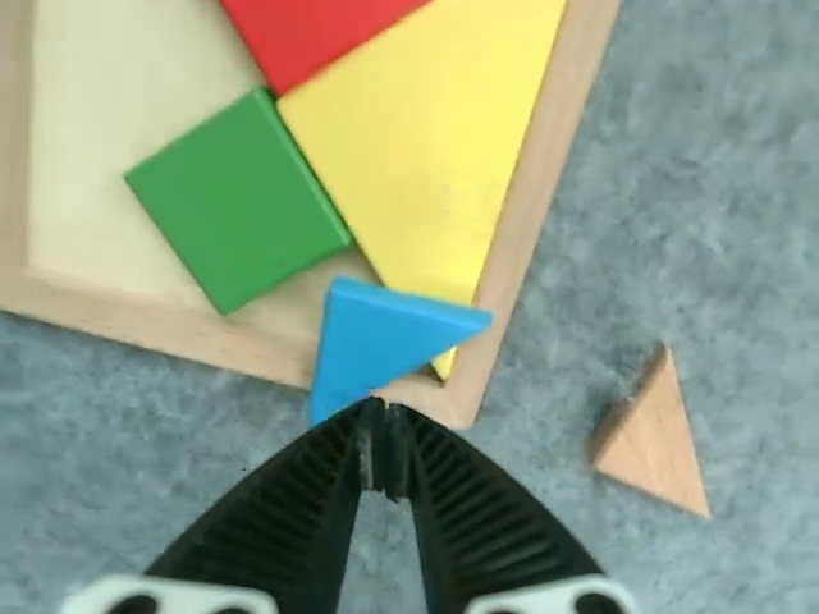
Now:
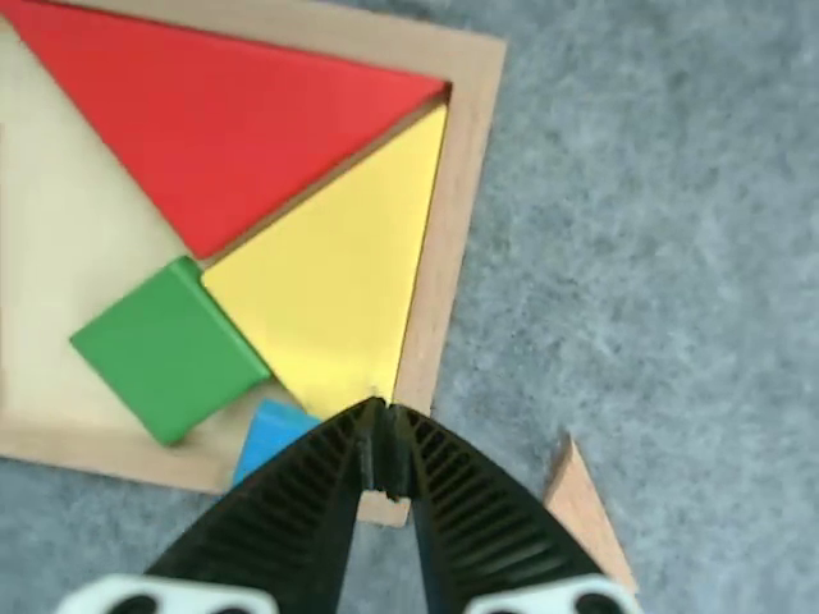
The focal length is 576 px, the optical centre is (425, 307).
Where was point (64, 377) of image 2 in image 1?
[106, 231]
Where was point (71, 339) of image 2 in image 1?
[125, 178]
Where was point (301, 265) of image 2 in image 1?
[394, 114]
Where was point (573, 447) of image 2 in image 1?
[668, 353]
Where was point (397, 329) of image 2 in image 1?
[494, 201]
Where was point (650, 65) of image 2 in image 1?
out of view
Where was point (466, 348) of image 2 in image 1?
[561, 235]
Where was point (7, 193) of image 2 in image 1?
out of view
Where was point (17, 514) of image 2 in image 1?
[37, 388]
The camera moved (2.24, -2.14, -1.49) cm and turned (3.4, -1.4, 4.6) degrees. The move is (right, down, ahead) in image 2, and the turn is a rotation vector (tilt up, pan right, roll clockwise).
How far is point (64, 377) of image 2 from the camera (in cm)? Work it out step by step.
Match in image 1: (106, 231)
Lens distortion: small
Without the rotation = (106, 231) rotated by (-3.4, 1.4, -4.6) degrees = (122, 291)
Parallax in y = 291 - 377 = -86 px
Pixels from centre = 291 - 307 = -16 px
Depth = (focal length * move down - pixels from centre * move ahead) / parallax = (576 * (-2.14) - (-16) * (-1.49)) / (-86) = (-1232.64 - 23.84) / (-86) = -1256.48 / (-86) = 14.6 cm
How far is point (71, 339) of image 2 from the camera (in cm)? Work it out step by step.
Match in image 1: (125, 178)
Lens distortion: small
Without the rotation = (125, 178) rotated by (-3.4, 1.4, -4.6) degrees = (138, 238)
Parallax in y = 238 - 339 = -101 px
Pixels from centre = 238 - 307 = -69 px
Depth = (focal length * move down - pixels from centre * move ahead) / parallax = (576 * (-2.14) - (-69) * (-1.49)) / (-101) = (-1232.64 - 102.81) / (-101) = -1335.45 / (-101) = 13.2 cm
